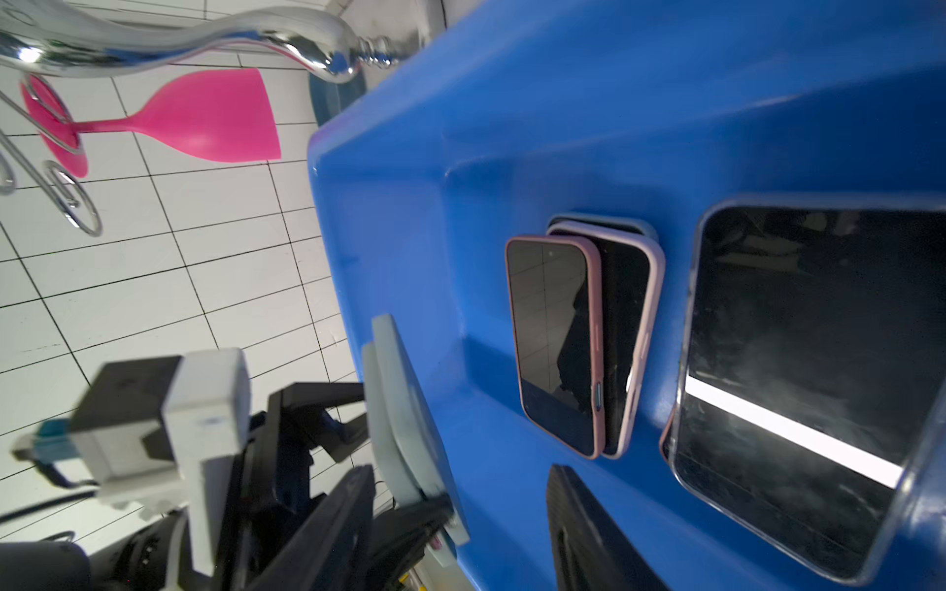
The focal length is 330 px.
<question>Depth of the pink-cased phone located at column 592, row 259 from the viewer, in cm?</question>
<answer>Approximately 18.9cm.</answer>
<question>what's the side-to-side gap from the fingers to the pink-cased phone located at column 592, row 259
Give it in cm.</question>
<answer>7.3cm right.</answer>
